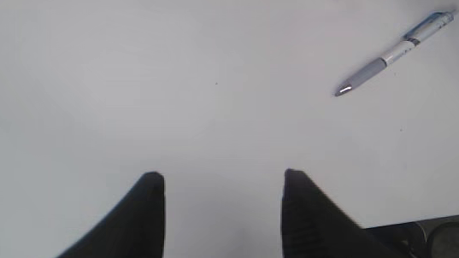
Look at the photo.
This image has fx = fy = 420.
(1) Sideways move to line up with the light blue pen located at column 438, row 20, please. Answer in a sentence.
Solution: It comes to 0.209 meters to the right.
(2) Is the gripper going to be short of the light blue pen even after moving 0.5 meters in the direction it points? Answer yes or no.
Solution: no
